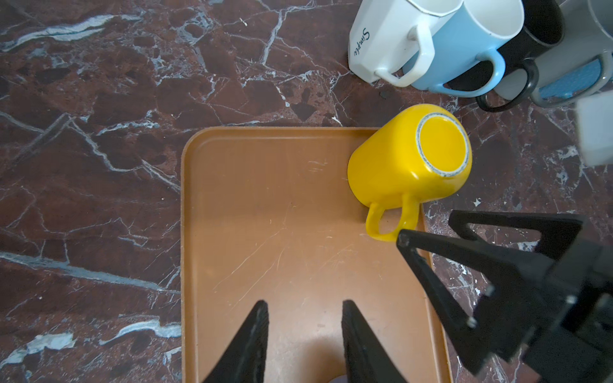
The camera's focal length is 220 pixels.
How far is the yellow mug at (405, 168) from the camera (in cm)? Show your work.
Physical span ~ 7.6 cm
Edges: (374, 133), (433, 200)
Span in the image = sqrt((433 - 374)**2 + (200 - 133)**2) = 89 px
Depth = focal length * physical span / span in the image = 220 * 7.6 / 89 = 18.8 cm
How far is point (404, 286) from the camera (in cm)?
25.4
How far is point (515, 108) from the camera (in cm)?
35.3
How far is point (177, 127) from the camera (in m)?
0.230
